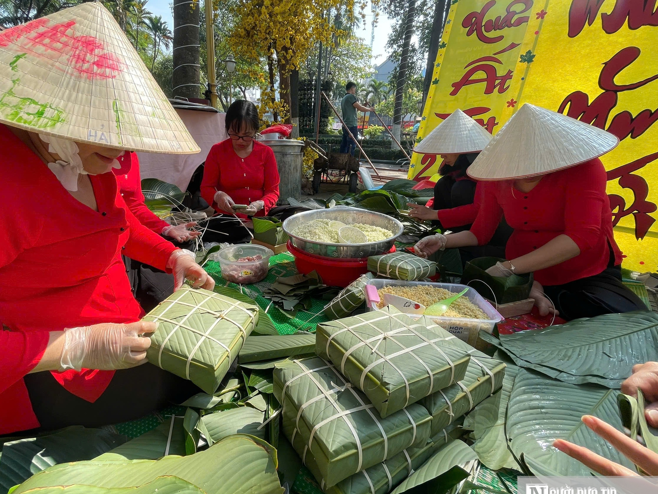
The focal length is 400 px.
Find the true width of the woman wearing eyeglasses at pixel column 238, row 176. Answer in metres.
0.38

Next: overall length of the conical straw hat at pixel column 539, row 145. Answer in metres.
0.46

